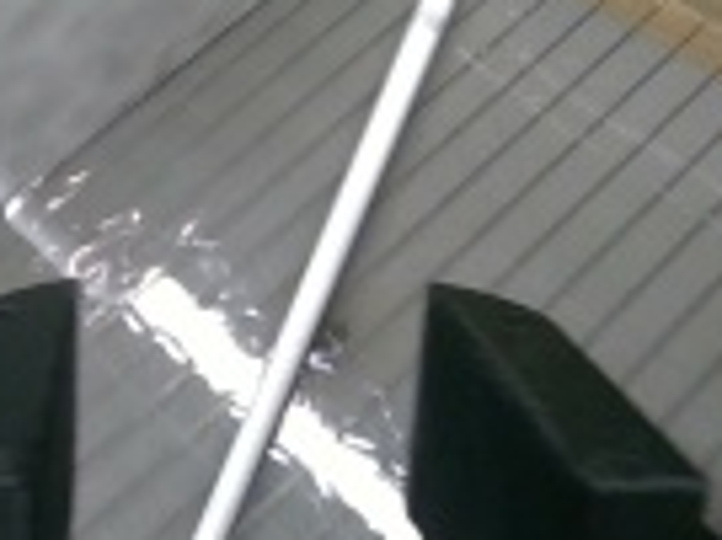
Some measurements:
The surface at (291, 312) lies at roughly 9 inches from the camera.
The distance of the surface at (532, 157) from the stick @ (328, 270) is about 2 inches.
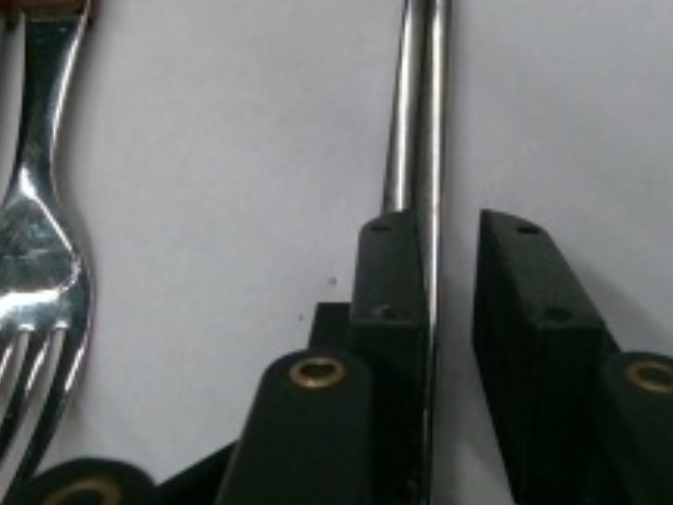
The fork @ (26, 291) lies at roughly 5 inches from the camera.
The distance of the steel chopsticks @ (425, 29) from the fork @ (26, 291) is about 4 inches.
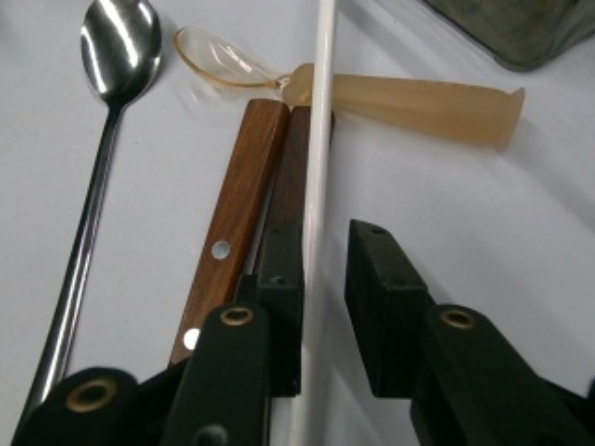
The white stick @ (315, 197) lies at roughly 4 inches from the camera.
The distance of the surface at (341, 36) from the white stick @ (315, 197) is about 4 inches.
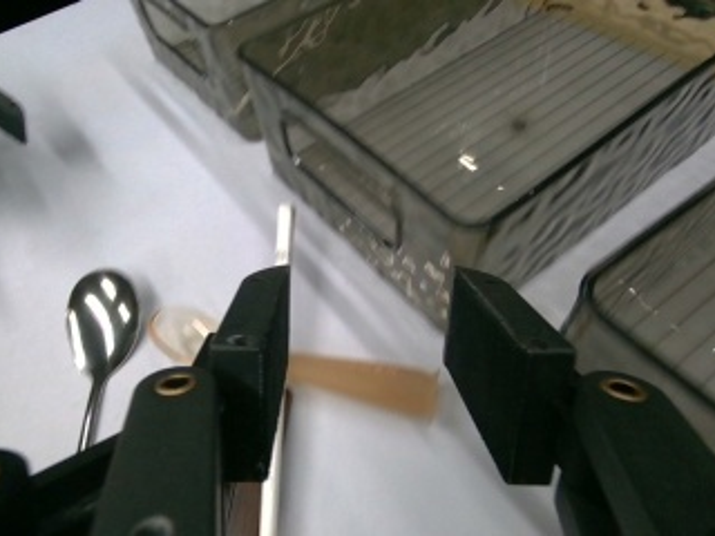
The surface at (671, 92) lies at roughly 7 inches from the camera.
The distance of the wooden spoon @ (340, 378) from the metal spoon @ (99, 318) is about 5 inches.
